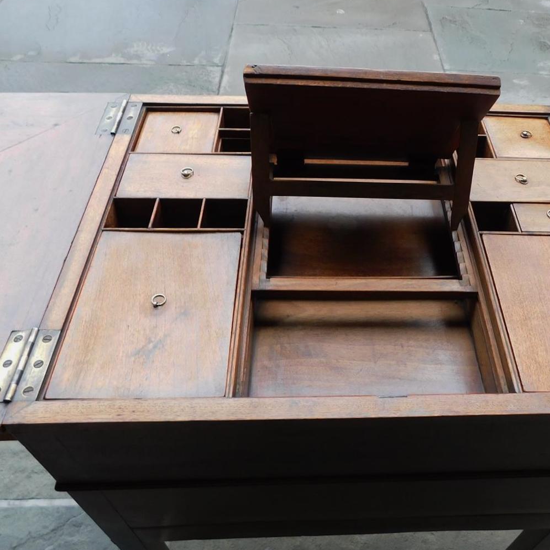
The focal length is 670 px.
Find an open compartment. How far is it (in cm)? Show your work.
Pixel: (362, 349)
Opposite edges: (252, 349), (485, 355)
Span in the image = sqrt((485 - 252)^2 + (355 - 349)^2) = 233 px
Actual span ≈ 25.3 cm
Distance from the camera = focal length * actual span / span in the image = 670 * 25.3 / 233 = 72.8 cm
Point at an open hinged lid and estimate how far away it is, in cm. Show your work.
Pixel: (362, 134)
Opposite edges: (252, 134), (476, 134)
Span in the image = 476 - 252 = 224 px
Actual span ≈ 24.4 cm
Distance from the camera = focal length * actual span / span in the image = 670 * 24.4 / 224 = 73.0 cm
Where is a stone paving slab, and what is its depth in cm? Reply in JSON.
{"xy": [115, 9], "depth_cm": 205.5}
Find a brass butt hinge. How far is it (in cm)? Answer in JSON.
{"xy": [21, 365], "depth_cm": 61.5}
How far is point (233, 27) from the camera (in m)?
2.039
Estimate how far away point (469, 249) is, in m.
0.773
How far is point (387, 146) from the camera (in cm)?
76.3
